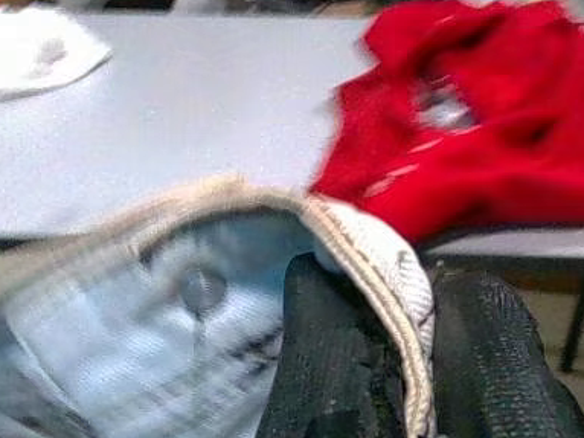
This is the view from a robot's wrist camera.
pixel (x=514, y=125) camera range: 39.6 cm
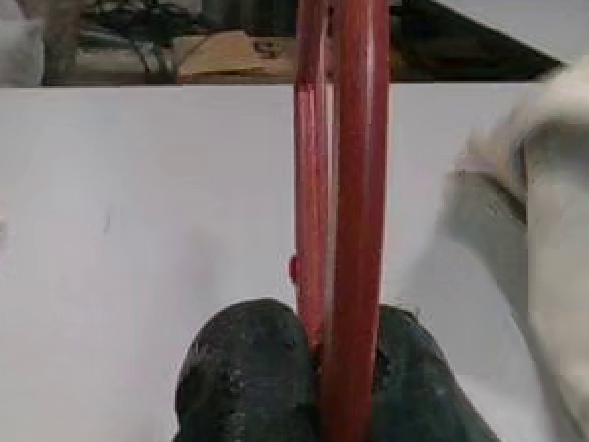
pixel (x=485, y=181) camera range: 49.0 cm
